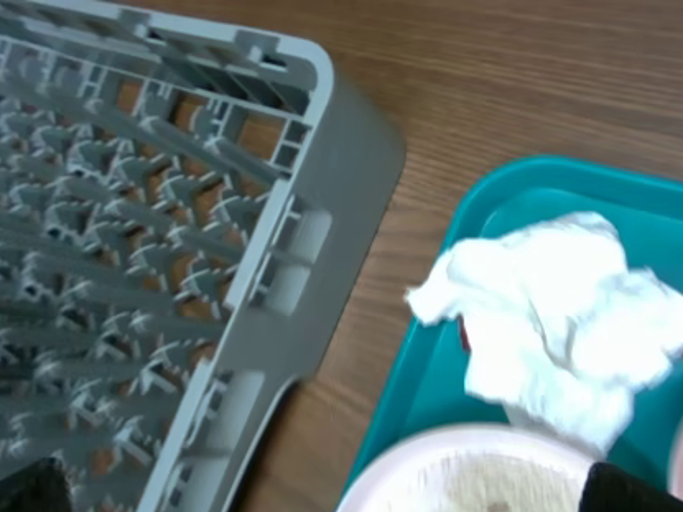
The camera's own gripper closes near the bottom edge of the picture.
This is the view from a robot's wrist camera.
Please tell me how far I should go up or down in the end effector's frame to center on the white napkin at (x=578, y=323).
Move 1.8 inches down.
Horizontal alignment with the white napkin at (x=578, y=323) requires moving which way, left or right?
Looks like right.
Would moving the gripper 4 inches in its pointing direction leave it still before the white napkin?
Yep.
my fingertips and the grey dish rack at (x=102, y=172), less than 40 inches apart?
Yep.
